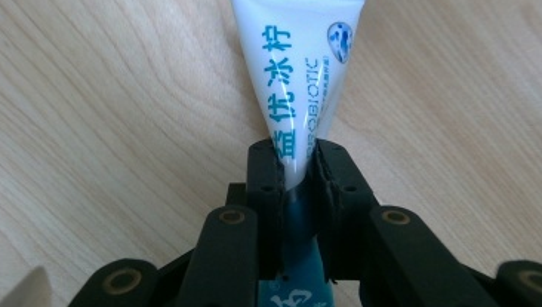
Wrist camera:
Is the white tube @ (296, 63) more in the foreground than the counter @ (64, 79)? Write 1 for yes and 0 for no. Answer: 1
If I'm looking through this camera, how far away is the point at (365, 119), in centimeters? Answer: ~13.1 centimeters
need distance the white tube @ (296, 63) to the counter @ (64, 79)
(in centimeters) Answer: ~9.0 centimeters
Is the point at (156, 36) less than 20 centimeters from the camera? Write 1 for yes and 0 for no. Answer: 1
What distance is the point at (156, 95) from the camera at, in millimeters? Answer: ~121 millimeters
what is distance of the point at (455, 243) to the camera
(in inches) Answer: ~5.4 inches
